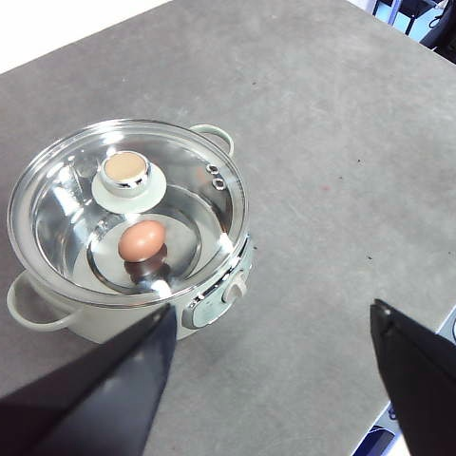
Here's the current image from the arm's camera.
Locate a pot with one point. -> (211,302)
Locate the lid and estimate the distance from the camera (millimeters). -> (58,203), 482 millimeters
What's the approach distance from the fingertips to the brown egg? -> about 343 millimeters
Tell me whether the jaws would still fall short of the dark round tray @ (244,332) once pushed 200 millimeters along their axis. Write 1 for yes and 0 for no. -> I can't tell, because I don't see any dark round tray.
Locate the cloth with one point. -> I can't tell, because I don't see any cloth.
